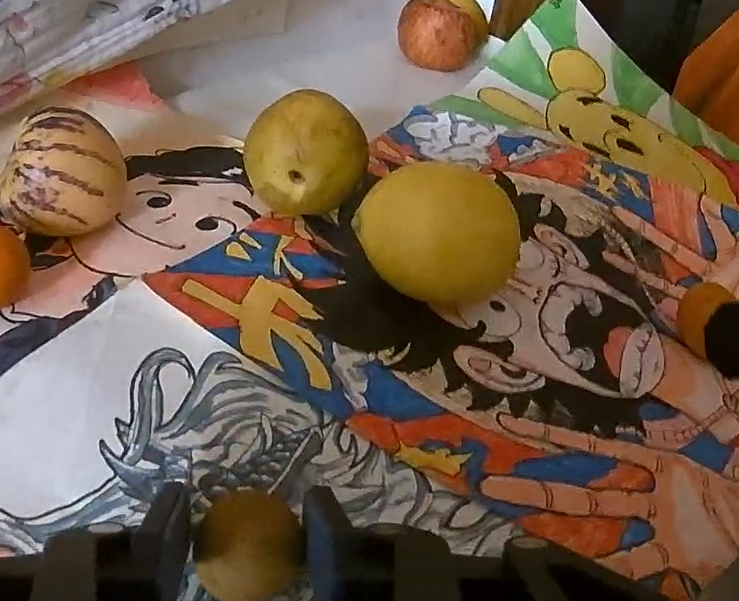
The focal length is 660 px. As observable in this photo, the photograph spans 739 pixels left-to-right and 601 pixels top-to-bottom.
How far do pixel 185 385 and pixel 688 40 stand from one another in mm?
735

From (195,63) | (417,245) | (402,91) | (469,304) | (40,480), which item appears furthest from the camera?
(402,91)

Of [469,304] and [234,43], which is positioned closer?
[469,304]

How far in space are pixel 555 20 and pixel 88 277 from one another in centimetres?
47.0

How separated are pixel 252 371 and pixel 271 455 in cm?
3.3

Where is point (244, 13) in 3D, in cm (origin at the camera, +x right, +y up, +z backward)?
(-7.5, 18.9, -39.3)

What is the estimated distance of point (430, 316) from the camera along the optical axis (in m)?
0.256

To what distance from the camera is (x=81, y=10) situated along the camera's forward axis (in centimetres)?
26.3

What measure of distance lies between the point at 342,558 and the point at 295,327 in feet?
0.447

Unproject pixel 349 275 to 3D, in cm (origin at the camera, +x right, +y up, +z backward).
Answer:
(-0.8, 1.0, -26.4)

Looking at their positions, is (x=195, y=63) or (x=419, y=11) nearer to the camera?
(x=195, y=63)

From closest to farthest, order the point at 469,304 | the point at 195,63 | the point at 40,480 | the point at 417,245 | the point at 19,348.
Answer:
the point at 40,480, the point at 19,348, the point at 417,245, the point at 469,304, the point at 195,63

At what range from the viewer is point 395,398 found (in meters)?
0.216

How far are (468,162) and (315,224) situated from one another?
130 mm

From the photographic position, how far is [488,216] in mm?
242

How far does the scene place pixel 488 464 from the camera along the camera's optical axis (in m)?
0.203

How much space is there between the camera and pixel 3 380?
17.5 centimetres

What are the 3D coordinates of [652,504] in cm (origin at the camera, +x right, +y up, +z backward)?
(10.1, -6.8, -20.5)

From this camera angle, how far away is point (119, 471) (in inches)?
6.46

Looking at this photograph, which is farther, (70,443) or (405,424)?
(405,424)

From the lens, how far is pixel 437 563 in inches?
3.54

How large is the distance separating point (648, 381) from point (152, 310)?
199 millimetres

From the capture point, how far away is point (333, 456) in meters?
0.190
